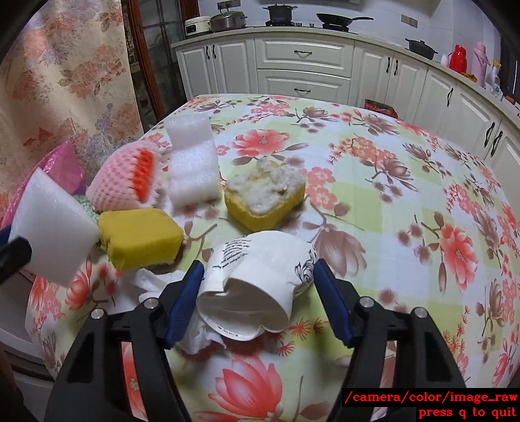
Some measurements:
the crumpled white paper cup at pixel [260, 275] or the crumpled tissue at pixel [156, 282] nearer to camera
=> the crumpled white paper cup
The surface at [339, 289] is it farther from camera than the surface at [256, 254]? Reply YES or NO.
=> NO
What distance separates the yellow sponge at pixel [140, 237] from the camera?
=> 12.2 centimeters
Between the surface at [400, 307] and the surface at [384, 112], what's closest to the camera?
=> the surface at [400, 307]
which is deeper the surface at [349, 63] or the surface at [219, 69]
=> the surface at [219, 69]
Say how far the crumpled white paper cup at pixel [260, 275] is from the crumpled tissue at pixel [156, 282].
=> 7.8 centimeters
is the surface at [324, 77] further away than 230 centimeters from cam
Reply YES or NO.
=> NO
